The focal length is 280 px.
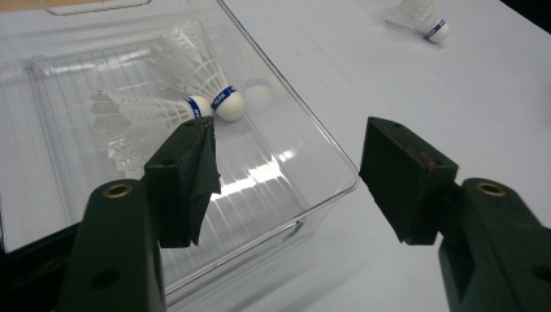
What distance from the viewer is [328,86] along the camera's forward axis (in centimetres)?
30.1

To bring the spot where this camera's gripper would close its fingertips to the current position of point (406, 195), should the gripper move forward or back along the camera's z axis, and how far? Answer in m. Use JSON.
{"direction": "back", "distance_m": 0.023}

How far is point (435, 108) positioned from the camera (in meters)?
0.311

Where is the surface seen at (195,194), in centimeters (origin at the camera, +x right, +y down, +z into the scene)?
(-2.4, 1.2, 8.6)

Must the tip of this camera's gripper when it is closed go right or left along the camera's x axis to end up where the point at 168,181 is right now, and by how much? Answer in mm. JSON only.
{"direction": "left", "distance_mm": 34}

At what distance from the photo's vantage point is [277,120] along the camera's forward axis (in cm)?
26.3

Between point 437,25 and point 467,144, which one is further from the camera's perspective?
point 437,25

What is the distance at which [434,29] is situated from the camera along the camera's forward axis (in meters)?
0.365

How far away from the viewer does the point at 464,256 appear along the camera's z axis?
6.7 centimetres

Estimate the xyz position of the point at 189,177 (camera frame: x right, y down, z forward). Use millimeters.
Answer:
(-26, 6, 85)

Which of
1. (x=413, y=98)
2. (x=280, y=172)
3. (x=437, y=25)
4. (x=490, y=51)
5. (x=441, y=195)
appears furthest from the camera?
(x=490, y=51)

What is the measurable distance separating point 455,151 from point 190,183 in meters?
0.283

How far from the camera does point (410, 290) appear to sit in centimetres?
20.0

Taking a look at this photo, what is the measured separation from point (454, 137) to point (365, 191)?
13.2 cm

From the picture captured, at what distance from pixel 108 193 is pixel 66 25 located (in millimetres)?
304

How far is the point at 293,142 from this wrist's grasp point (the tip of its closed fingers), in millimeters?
146

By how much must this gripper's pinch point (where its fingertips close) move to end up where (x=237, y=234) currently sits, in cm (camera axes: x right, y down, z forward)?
(-3.2, 6.0, 9.0)

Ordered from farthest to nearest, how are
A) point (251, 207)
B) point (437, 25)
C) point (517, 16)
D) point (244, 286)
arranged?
point (517, 16) → point (437, 25) → point (251, 207) → point (244, 286)

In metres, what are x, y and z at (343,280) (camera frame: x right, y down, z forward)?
(0.047, 0.086, 0.196)

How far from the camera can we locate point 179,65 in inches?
8.58

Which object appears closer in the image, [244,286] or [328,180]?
[244,286]

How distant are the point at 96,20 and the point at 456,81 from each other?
41.9 centimetres

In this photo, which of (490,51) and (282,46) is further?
(490,51)

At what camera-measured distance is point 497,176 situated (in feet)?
0.893

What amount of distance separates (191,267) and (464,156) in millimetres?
271

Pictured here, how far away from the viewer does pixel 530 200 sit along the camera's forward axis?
0.262m
